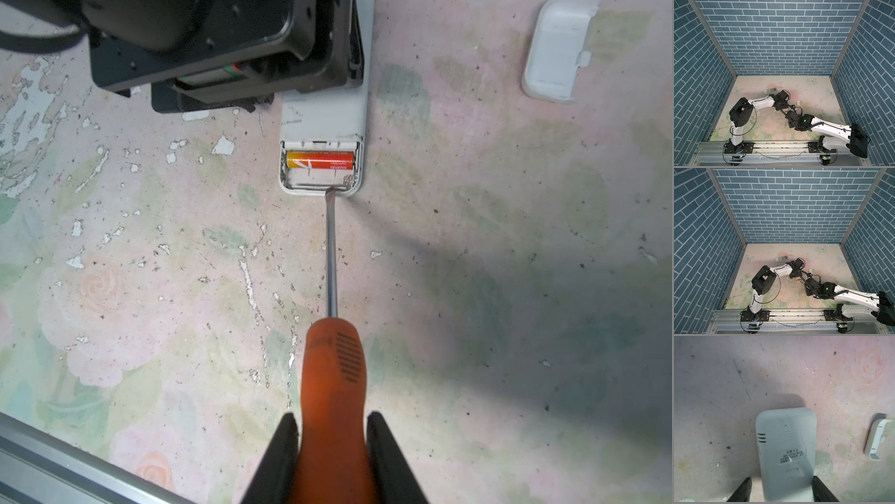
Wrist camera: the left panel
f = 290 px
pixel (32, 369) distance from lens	21.3 cm
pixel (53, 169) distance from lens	22.6 cm
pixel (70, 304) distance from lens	21.3 cm
